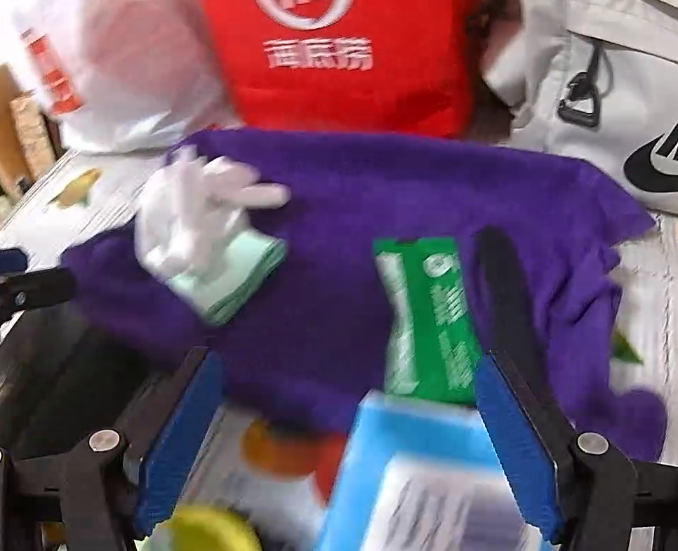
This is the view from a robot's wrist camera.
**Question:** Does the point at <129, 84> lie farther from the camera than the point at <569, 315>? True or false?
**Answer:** true

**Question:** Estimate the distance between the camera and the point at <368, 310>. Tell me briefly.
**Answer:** Maybe 26.0 cm.

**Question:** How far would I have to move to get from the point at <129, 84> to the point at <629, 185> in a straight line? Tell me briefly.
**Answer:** About 43.9 cm.

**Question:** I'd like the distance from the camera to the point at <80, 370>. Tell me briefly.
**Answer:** Its depth is about 20.4 cm.

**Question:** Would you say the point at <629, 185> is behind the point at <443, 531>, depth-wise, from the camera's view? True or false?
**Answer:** true

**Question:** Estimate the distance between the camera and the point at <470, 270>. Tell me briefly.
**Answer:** About 26.5 cm.

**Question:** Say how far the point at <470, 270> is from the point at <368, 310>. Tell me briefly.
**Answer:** 7.0 cm or so.

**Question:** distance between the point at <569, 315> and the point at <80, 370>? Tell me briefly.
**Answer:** Around 27.4 cm, point to point.

